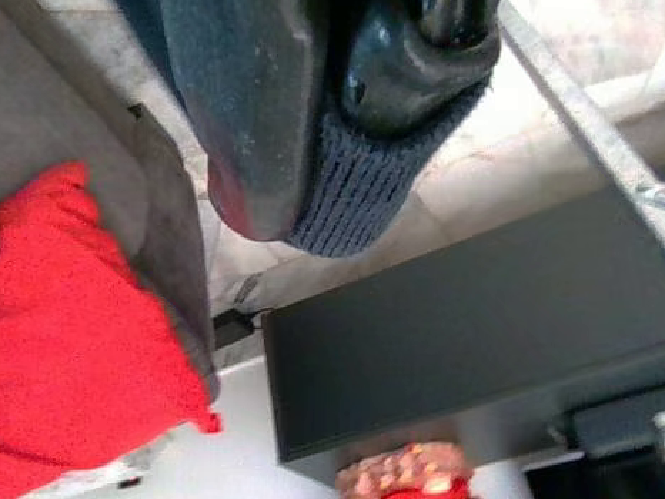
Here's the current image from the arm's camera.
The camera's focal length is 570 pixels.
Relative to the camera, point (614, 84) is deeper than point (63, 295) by 48 cm.
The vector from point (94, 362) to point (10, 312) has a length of 8 cm.
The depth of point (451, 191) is 103 cm.
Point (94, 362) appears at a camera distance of 48 cm.
